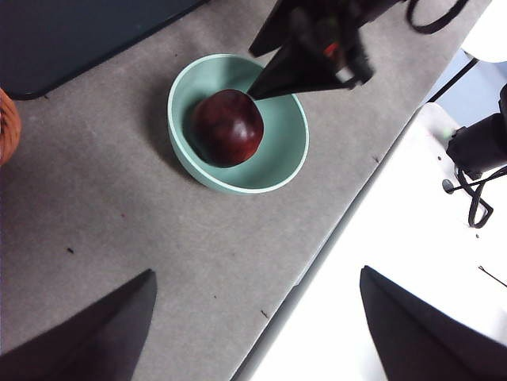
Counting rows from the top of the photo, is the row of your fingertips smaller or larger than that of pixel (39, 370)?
smaller
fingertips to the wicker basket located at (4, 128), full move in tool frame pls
14.6 cm left; 3.2 cm up; 10.0 cm forward
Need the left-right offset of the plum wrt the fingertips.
2.6 cm left
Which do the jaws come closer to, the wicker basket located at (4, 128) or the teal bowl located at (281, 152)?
the wicker basket
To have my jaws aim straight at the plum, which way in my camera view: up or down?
up
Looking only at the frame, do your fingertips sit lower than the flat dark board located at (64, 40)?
yes
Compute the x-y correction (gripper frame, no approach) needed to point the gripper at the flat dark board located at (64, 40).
16.0 cm left; 8.2 cm up
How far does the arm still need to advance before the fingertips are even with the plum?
17.4 cm
